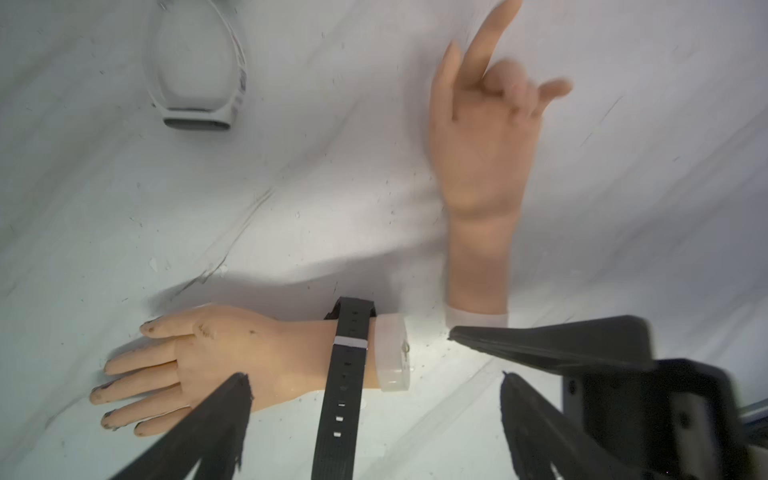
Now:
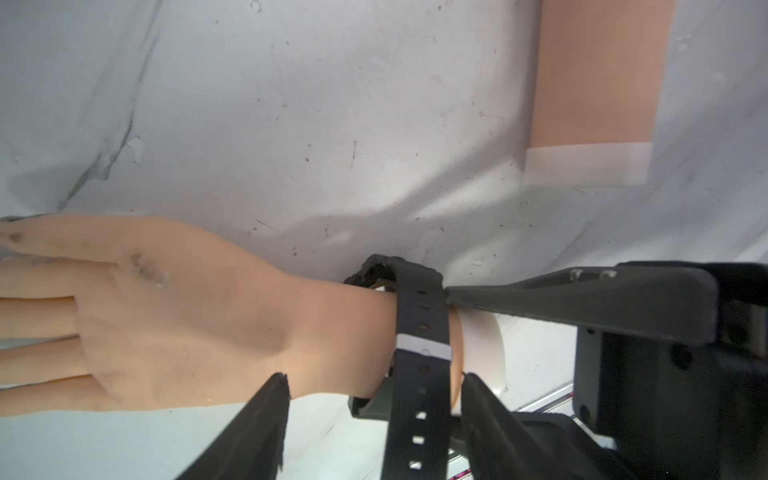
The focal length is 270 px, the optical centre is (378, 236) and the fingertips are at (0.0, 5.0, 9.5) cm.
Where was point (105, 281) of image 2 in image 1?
[189, 345]
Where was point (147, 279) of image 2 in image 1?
[206, 336]
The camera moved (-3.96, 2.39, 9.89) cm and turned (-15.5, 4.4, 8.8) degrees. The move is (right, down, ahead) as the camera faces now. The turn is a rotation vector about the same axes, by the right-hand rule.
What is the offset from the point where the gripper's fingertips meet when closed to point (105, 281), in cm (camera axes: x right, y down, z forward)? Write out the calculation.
In image 1: (189, 345)
Lens distortion: small
Without the rotation = (189, 345) rotated by (15.5, -4.4, -8.8) degrees = (187, 298)
Shift in x = 187 − 105 = 82 px
Pixels from centre = 187 − 378 = -191 px
Depth = (focal length × move right − pixels from centre × move ahead) ÷ shift = (270 × (-3.96) − (-191) × 9.89) ÷ 82 = (-1069.2 − (-1888.99)) ÷ 82 = 819.79 ÷ 82 = 10.0 cm
Right of the camera = (x − centre x) × depth ÷ focal length = (105 − 378) × 10.0 ÷ 270 = -10.1 cm
Down from the camera = (y − centre y) × depth ÷ focal length = (281 − 236) × 10.0 ÷ 270 = 1.7 cm
From the fingertips = (right, down, depth) − fingertips = (-10.1, 1.7, 10.0) − (0.0, 5.0, 9.5) = (-10.1, -3.3, 0.5) cm
If I closed now, would that point be between the fingertips? no
